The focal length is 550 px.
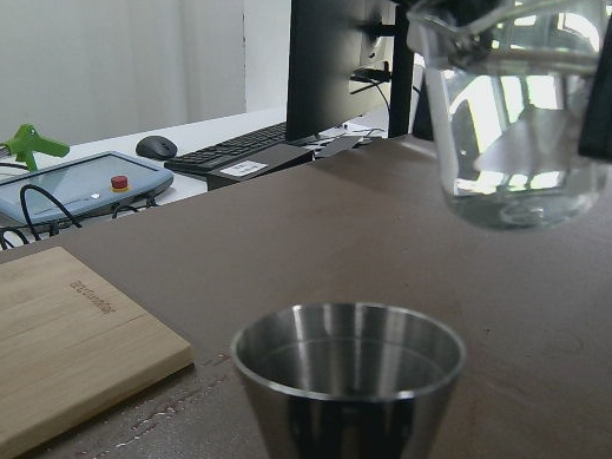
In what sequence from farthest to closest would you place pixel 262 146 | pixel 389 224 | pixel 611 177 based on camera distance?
pixel 262 146
pixel 611 177
pixel 389 224

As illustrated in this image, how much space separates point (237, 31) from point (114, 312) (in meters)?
2.015

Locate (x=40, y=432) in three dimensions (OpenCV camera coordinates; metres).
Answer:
(-0.170, 0.130, 0.347)

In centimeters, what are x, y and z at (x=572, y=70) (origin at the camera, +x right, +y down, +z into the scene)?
(8.1, -4.8, 16.8)

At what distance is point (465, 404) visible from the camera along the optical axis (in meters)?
0.396

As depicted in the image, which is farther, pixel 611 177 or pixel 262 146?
pixel 262 146

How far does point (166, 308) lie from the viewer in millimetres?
500

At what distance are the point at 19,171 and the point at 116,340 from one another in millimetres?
808

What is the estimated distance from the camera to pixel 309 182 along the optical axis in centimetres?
81.9

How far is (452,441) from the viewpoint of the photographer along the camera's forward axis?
0.363 m

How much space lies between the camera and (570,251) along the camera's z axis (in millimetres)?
622

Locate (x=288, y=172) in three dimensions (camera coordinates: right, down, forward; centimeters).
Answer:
(-2.8, -8.8, 85.6)

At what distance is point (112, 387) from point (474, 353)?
0.926 feet

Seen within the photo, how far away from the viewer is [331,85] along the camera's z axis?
961mm

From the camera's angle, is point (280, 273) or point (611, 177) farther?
point (611, 177)

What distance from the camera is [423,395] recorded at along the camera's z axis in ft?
0.308

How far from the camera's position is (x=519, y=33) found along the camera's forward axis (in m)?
0.167

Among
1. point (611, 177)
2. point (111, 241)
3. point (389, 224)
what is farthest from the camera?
point (611, 177)

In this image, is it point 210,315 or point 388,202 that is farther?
point 388,202

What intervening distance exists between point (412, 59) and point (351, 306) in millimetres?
971

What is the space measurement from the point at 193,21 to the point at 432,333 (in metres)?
2.511

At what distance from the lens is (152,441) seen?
1.169 ft

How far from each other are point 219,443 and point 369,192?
0.490 m
